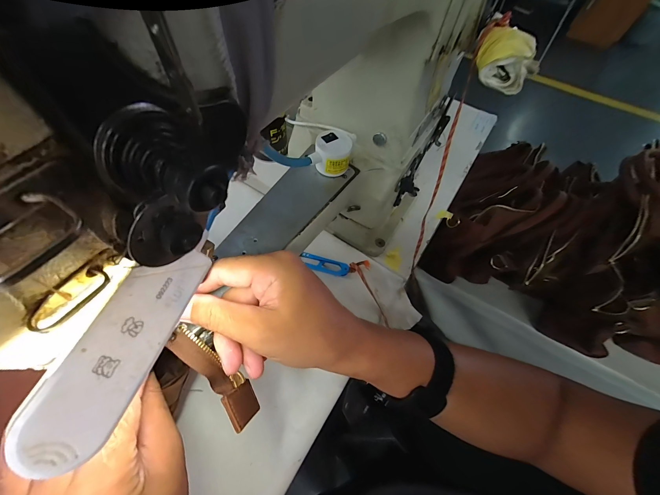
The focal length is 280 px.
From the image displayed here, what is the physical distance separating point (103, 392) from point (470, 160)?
62.0 cm

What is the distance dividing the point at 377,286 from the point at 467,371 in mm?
154

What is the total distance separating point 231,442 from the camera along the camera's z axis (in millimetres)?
287

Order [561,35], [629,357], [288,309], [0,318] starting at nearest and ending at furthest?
1. [0,318]
2. [288,309]
3. [629,357]
4. [561,35]

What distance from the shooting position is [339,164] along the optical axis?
10.91 inches

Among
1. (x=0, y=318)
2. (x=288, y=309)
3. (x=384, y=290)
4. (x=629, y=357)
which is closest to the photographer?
(x=0, y=318)

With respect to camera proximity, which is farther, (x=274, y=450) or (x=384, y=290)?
(x=384, y=290)

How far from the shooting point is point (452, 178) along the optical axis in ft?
1.763

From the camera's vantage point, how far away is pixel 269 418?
11.85 inches

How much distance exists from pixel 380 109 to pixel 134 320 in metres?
0.262

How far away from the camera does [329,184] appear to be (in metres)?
0.290

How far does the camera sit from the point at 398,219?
1.488 ft

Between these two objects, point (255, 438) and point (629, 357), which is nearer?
point (255, 438)

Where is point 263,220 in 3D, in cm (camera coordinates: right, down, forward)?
(-6.2, -2.5, 25.7)

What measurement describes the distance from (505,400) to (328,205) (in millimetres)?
236

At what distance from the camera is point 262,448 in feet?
0.949

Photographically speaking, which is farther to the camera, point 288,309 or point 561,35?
point 561,35

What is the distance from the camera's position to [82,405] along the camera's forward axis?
0.082m

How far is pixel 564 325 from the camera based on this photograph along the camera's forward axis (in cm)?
56.1

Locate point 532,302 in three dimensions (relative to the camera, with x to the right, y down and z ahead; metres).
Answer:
(0.443, 0.120, 0.608)

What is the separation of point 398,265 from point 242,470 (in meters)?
0.311

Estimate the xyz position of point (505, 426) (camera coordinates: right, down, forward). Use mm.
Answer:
(153, 155, 241)

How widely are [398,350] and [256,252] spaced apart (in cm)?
14.5
